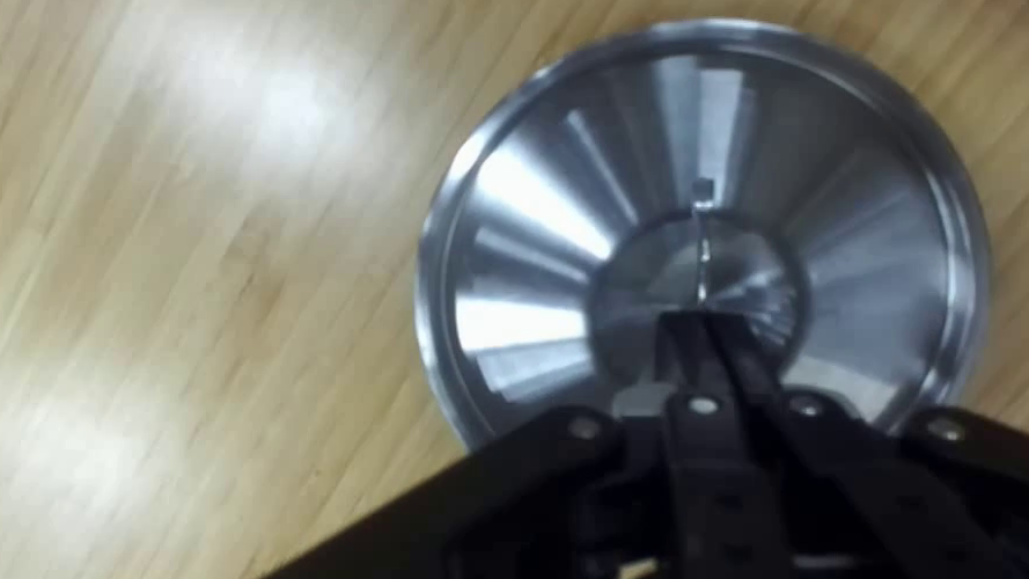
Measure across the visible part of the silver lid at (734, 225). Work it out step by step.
Actual size ≈ 12.4 cm
Edge pixels: (422, 238), (981, 216)
Size in pixels = √((981 - 422)² + (238 - 216)²) = 559 px
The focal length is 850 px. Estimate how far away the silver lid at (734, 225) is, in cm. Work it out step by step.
Depth = focal length · actual size / size in pixels = 850 · 12.4 / 559 = 18.9 cm
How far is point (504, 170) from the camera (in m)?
0.191
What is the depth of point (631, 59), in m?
0.184
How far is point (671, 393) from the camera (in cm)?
13.3
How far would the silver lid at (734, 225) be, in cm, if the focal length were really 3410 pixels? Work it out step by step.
Depth = focal length · actual size / size in pixels = 3410 · 12.4 / 559 = 75.6 cm
